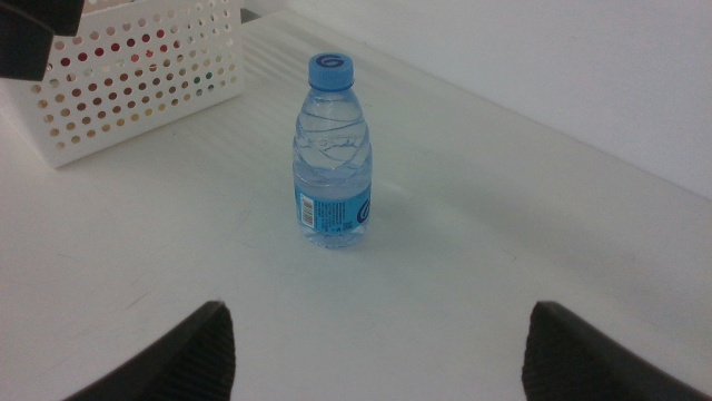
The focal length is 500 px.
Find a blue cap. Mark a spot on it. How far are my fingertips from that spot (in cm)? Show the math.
Where the fingertips would meet: pixel (384, 333), depth ≈ 11.9 cm
Blue cap: pixel (329, 65), depth ≈ 34.3 cm
Ahead = object depth - fingertip depth = 34.3 - 11.9 = 22.4 cm
Right of the fingertips ≈ -2.4 cm
Down from the fingertips ≈ -12.3 cm
Straight-line distance = √(ahead² + right² + down²) = √(22.4² + (-2.4)² + (-12.3)²) = 25.7 cm
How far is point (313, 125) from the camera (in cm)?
36.2
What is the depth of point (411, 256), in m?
0.445
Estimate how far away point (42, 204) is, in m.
0.482
